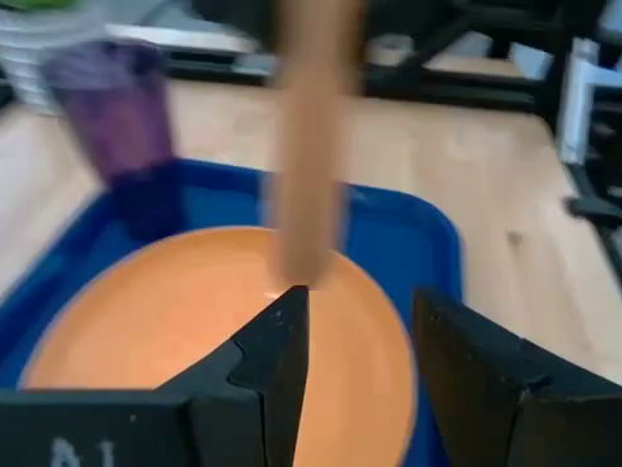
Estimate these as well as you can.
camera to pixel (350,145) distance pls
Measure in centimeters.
I'd estimate 52.9 centimeters.
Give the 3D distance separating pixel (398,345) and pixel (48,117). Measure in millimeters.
539 millimeters or so.
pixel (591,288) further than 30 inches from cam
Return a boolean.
false
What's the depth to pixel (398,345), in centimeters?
About 28.6 centimeters.
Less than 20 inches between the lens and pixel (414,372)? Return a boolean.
true
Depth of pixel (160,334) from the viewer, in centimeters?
Pixel (160,334) sits about 32.3 centimeters away.
